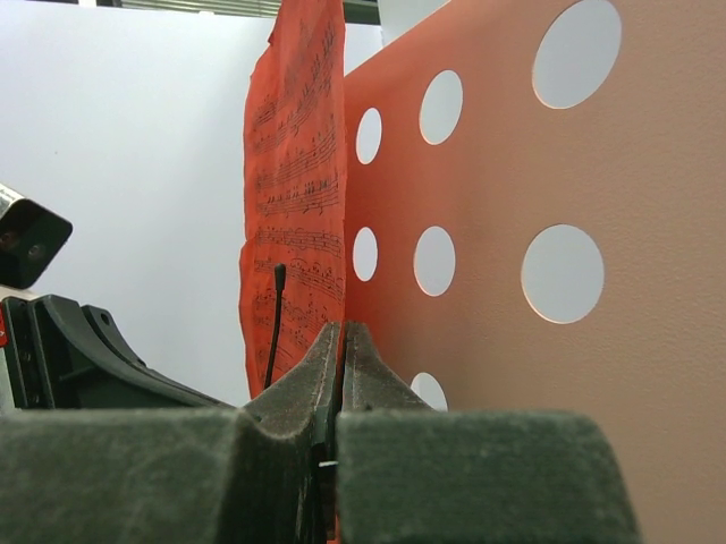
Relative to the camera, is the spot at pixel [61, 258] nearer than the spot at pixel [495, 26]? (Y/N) N
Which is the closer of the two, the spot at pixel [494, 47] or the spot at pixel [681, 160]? the spot at pixel [681, 160]
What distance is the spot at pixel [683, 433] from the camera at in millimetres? 67mm
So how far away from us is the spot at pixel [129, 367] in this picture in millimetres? 209mm
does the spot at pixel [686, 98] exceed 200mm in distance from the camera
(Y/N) N
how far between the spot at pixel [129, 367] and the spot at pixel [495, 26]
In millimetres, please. 204mm
